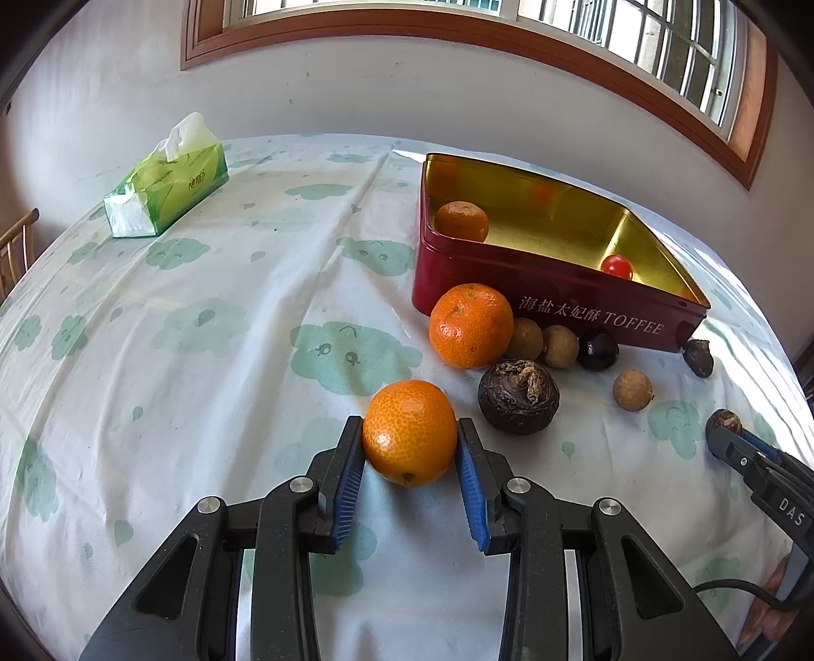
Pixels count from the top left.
Input: need width of the mandarin @ (408,427)
Report lengths in cm.
Output: Somewhere near 3 centimeters.
Input: dist the dark round fruit @ (518,395) to the green tissue pack @ (184,168)? Report lengths in cm.
Output: Estimated: 36 centimeters.
Input: How far is the cherry tomato @ (614,265) located from the mandarin @ (408,427)? Report lengths in cm.
Output: roughly 23 centimeters
